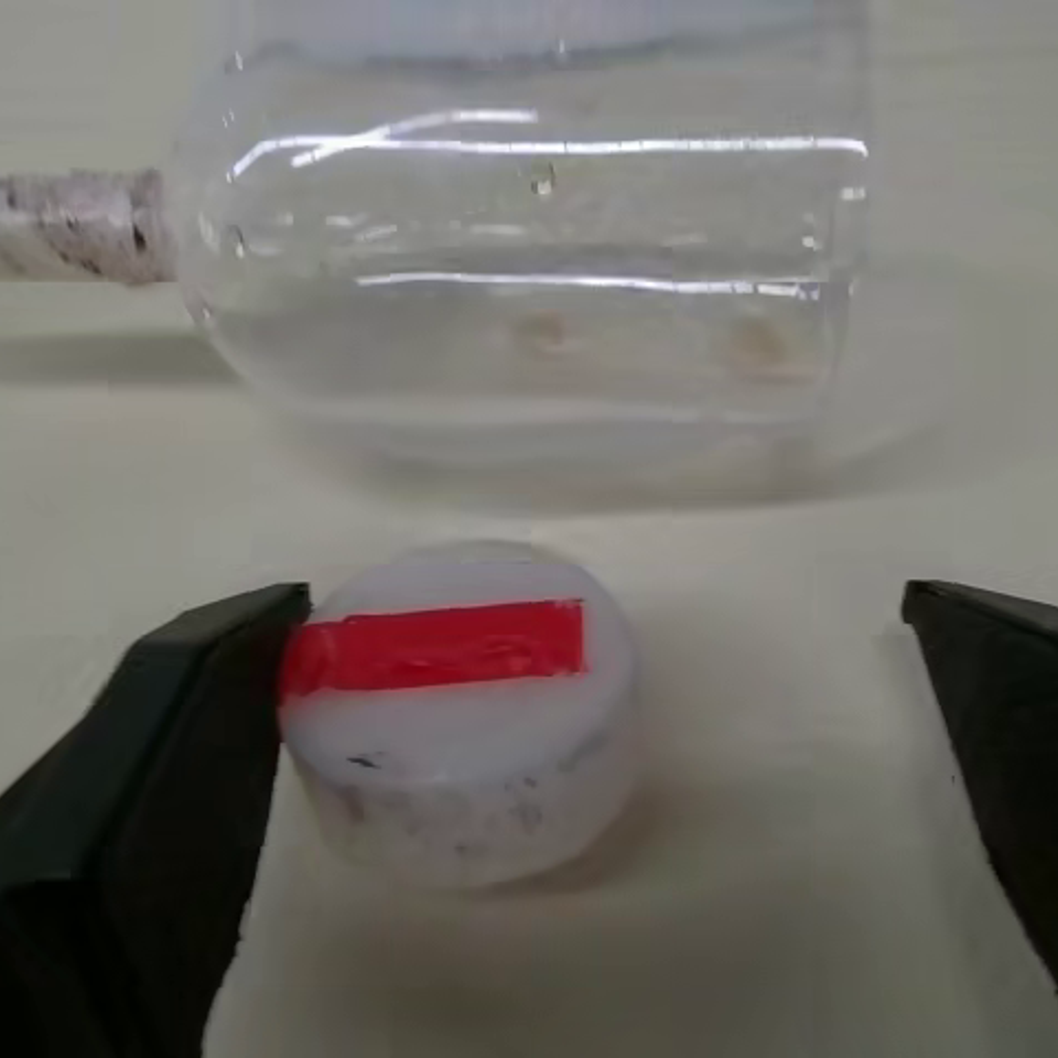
- the plain red strip near (x=510, y=640) camera range: 83 millimetres
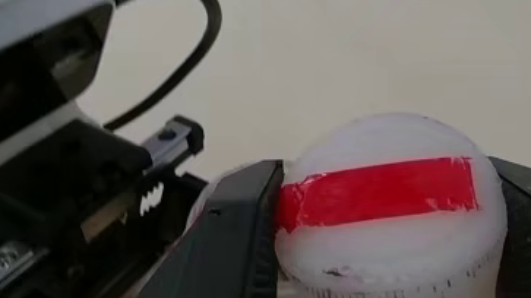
- the plain red strip near (x=419, y=187) camera range: 82 millimetres
